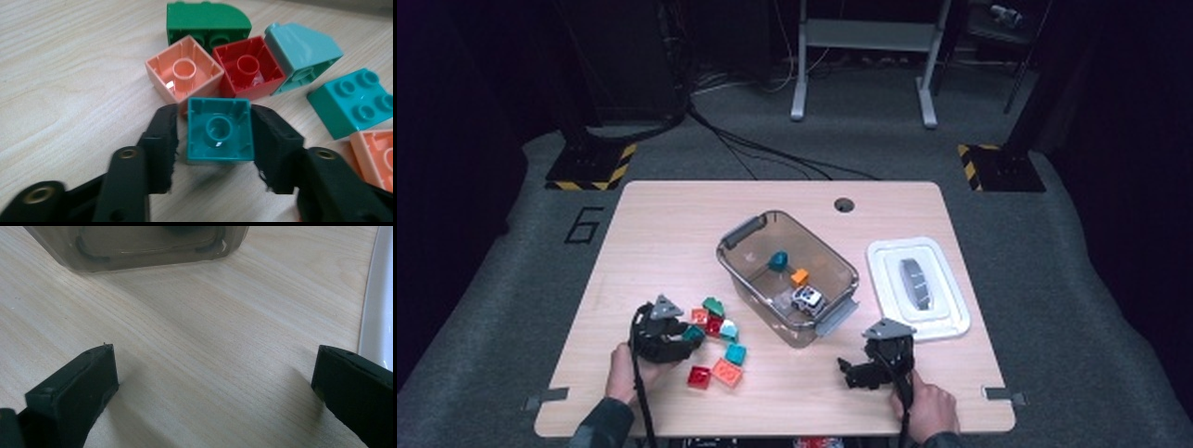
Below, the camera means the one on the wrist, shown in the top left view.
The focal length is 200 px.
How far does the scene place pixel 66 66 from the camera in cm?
13.5

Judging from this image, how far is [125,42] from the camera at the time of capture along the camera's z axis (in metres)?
0.144

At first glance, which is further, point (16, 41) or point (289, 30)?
point (16, 41)

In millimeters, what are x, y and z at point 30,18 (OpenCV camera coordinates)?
(-123, -69, 148)

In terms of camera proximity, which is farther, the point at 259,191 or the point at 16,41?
the point at 16,41

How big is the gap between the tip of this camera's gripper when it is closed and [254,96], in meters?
0.032

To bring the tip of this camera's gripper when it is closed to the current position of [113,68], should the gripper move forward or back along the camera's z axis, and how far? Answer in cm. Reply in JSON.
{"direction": "forward", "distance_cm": 2.2}

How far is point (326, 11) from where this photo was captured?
16.2cm

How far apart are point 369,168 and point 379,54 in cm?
10.2

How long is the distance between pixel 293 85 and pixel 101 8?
6.00 inches

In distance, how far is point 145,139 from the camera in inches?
2.83

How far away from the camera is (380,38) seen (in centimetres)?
15.4

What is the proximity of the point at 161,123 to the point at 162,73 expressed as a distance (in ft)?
0.157

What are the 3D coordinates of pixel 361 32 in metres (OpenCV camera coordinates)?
(0.129, -0.061, 0.156)

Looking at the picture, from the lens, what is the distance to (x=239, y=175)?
11.3 centimetres

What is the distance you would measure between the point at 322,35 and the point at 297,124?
0.053 meters

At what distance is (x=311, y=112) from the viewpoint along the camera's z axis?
0.129m

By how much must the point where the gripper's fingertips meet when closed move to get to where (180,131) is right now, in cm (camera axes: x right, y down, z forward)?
(-1.9, 0.4, 0.2)

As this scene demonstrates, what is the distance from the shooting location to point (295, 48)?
0.356ft

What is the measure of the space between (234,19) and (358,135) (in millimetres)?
89

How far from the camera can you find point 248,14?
0.158 m

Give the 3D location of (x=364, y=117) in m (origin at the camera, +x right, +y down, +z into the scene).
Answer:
(0.088, 0.003, 0.105)

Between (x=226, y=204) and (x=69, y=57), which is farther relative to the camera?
(x=69, y=57)

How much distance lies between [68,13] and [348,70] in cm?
21.1

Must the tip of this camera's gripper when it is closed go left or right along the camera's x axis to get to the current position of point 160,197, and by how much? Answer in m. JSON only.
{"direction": "left", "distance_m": 0.029}
